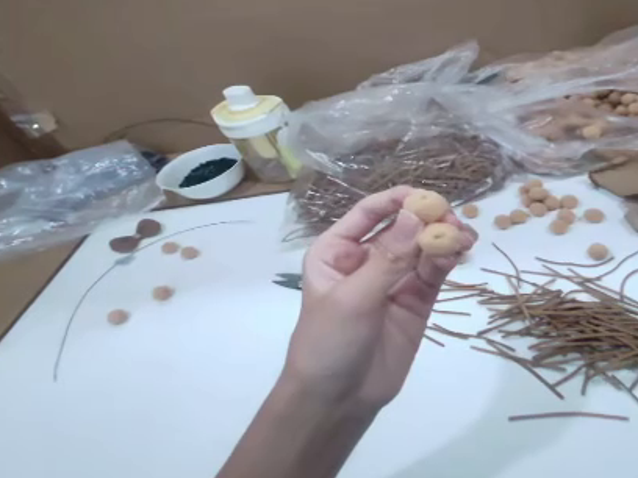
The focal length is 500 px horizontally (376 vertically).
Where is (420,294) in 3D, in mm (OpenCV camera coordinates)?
(47, 32, 238)

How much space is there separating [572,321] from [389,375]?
216 mm

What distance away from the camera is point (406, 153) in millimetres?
516

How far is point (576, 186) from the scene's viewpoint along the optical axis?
48.1 centimetres

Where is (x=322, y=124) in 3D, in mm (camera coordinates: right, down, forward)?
(2, -163, 531)

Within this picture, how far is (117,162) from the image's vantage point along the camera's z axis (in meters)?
0.763

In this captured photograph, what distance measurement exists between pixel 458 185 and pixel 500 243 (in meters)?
0.092

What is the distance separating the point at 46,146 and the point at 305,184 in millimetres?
476

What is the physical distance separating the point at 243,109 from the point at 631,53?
0.435 meters

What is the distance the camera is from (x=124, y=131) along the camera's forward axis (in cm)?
82.2

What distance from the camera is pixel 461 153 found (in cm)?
52.9

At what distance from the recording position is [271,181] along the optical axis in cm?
69.7

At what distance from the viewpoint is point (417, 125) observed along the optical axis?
20.11 inches

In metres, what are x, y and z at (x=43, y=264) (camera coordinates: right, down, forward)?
(-0.334, 0.031, 0.716)

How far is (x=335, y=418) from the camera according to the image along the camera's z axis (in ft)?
0.788

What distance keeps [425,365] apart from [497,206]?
0.211 m

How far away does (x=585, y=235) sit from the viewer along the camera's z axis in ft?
1.450
